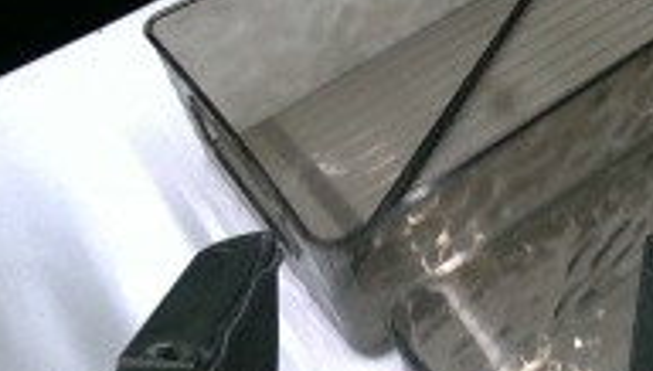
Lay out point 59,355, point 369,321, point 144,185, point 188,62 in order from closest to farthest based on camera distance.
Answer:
point 369,321
point 59,355
point 188,62
point 144,185

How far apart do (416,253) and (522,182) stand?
46mm

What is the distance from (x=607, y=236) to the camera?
249 millimetres

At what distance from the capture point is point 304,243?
0.24 meters

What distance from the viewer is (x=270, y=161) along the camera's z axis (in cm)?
36.2

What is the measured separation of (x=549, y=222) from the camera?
0.22m

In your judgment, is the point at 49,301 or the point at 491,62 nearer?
the point at 49,301

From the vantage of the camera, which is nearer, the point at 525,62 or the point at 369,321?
the point at 369,321

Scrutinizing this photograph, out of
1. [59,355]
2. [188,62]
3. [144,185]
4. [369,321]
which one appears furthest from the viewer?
[144,185]

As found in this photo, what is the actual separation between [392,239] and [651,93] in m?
0.12

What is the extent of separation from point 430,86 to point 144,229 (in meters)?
0.15

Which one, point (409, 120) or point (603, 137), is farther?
point (409, 120)

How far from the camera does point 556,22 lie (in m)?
0.38

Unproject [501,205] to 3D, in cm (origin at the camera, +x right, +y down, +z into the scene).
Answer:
(6.2, 0.7, 25.5)

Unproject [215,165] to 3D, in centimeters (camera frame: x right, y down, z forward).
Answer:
(-5.1, -0.9, 35.3)

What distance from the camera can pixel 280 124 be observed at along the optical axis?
0.38 metres

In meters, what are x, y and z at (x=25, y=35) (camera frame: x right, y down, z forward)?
(-0.219, -0.109, 0.568)

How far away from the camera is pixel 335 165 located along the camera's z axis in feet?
1.15

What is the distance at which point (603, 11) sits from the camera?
38.0cm

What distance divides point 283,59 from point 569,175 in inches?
6.25

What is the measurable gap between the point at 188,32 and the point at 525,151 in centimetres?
16.4

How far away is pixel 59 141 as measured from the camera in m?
0.41

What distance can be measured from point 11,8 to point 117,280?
30.5 cm
